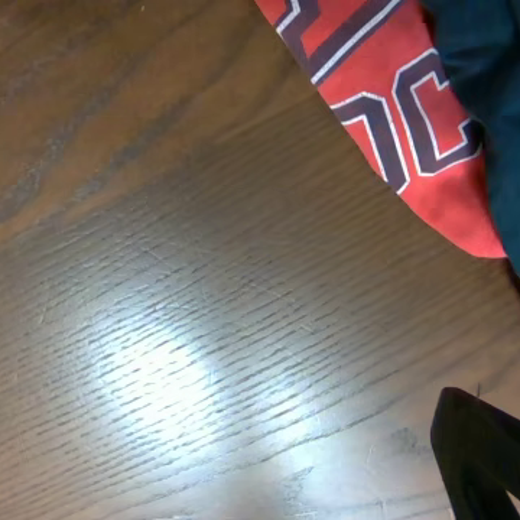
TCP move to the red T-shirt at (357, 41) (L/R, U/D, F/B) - 2.4 inches right / 2.9 inches up / 4.9 inches forward
